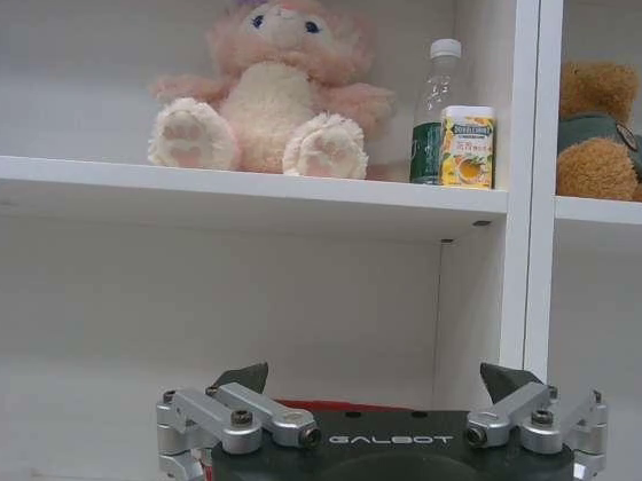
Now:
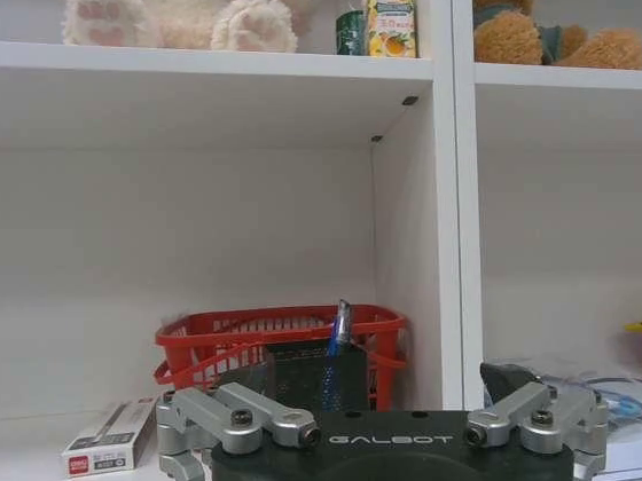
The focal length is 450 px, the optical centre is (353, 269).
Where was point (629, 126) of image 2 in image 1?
out of view
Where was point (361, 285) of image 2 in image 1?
[416, 387]
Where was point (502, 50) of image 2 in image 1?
[589, 181]
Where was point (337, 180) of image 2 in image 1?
[402, 275]
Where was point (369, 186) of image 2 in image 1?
[435, 284]
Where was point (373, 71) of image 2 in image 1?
[443, 200]
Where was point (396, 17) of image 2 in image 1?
[473, 140]
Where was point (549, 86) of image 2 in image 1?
out of view
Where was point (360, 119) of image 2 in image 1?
[428, 230]
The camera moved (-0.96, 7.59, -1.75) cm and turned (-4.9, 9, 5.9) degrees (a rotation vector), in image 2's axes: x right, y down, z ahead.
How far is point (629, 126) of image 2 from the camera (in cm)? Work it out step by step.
Same point in image 1: out of view, so can't triangulate
Depth ≈ 53.6 cm
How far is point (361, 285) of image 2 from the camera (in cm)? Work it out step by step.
Same point in image 1: (416, 387)
Lens distortion: small
With the camera's turn undone = (416, 387) rotated by (4.9, -9, -5.9) degrees = (354, 342)
Parallax in y = 342 - 285 = 57 px
Pixels from centre = 342 - 269 = 73 px
Depth = (focal length * move down - pixels from centre * move ahead) / parallax = (450 * 7.59 - 73 * (-1.75)) / 57 = (3415.5 - (-127.75)) / 57 = 3543.25 / 57 = 62.2 cm
